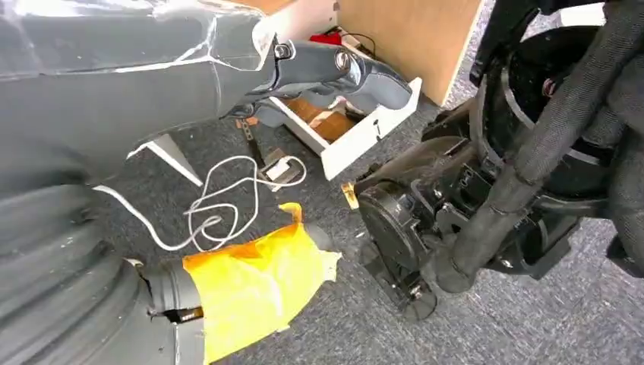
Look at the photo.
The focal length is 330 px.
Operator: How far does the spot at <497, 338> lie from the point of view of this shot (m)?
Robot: The spot at <497, 338> sits about 0.801 meters away.
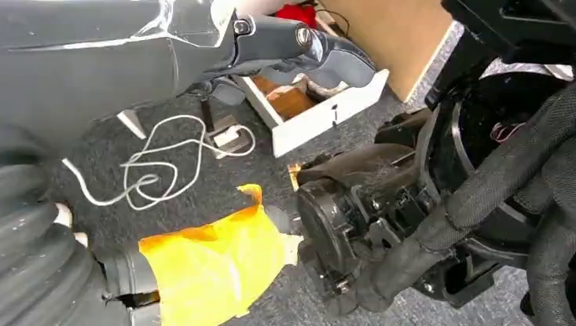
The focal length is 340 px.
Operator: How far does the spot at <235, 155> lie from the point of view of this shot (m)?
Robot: The spot at <235, 155> sits about 1.034 meters away.
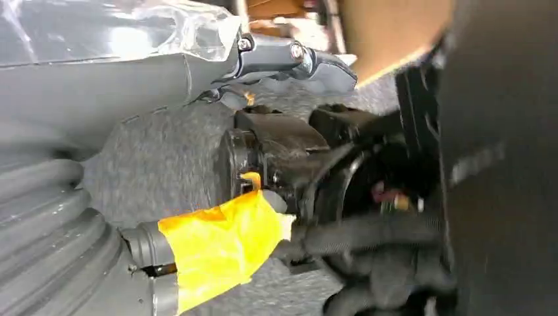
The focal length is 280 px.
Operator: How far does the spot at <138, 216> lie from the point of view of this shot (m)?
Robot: The spot at <138, 216> sits about 0.823 meters away.
